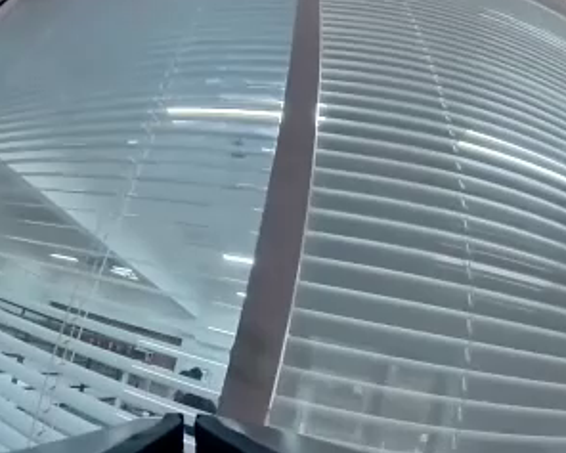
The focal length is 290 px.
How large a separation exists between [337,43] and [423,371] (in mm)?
353

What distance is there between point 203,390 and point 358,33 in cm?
43.1

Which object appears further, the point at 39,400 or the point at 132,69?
the point at 132,69

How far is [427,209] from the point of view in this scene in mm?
238

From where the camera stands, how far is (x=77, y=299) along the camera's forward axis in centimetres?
19.2

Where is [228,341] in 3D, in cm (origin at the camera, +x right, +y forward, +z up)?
(-3.4, 18.5, -7.8)

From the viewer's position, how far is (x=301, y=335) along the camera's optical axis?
18.8 cm

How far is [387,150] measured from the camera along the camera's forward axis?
0.265 m

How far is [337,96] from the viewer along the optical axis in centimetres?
29.5

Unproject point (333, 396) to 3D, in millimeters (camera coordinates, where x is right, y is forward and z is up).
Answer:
(38, 172, -105)

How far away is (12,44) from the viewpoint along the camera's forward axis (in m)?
0.449

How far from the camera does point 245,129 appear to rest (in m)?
0.277

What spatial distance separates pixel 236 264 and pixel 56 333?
0.164 meters

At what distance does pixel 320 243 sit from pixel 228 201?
0.265ft

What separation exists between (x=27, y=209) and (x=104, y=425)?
0.246m

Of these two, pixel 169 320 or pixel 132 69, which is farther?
pixel 132 69

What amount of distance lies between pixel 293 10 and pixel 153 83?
232 millimetres

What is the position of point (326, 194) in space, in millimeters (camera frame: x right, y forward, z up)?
(34, 239, 26)

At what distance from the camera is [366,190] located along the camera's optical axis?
243mm

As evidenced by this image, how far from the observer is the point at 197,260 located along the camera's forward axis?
0.213 m

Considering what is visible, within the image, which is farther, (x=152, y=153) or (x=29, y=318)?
(x=152, y=153)
